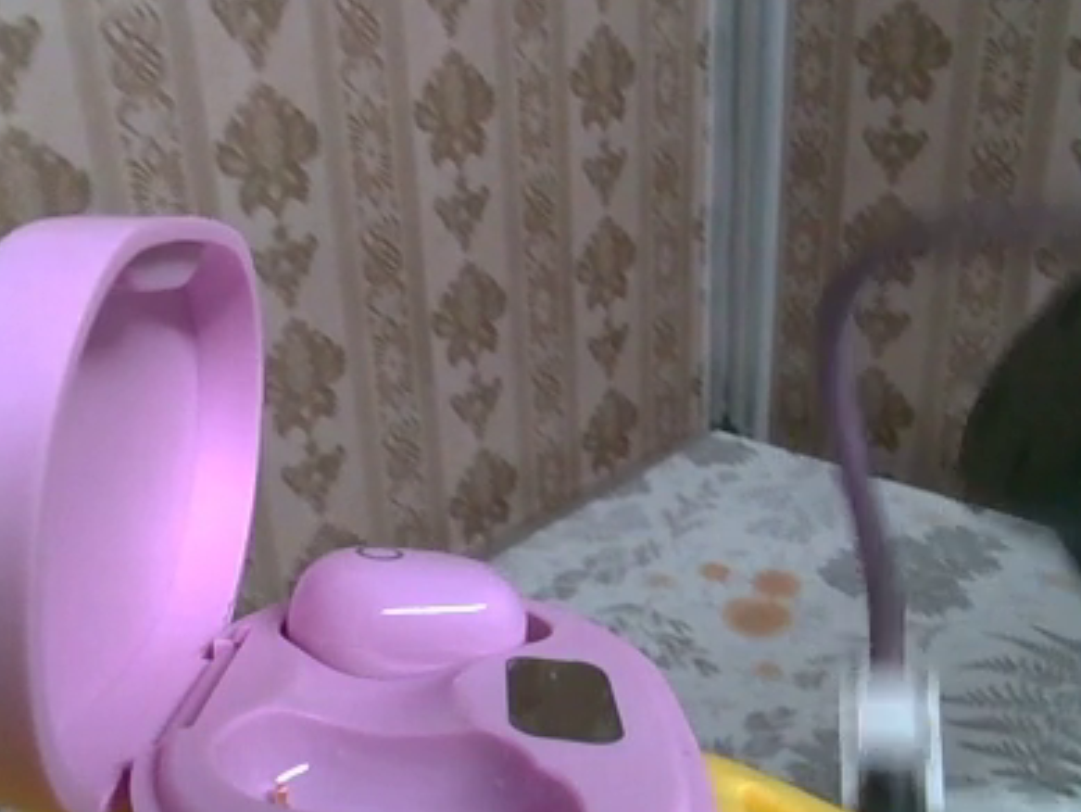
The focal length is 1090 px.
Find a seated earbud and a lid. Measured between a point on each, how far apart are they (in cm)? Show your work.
Seated earbud: pixel (379, 613), depth ≈ 8.9 cm
Lid: pixel (84, 451), depth ≈ 8.1 cm
Gap across the image ≈ 2.6 cm
Depth gap = 8.9 - 8.1 = 0.8 cm
Straight-line distance = √(gap across the image² + depth gap²) = √(2.6² + 0.8²) = 2.7 cm
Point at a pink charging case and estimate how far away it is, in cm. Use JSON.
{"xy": [423, 807], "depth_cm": 7.4}
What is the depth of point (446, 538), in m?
0.770
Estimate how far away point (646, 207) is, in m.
0.825
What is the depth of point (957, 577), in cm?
67.2
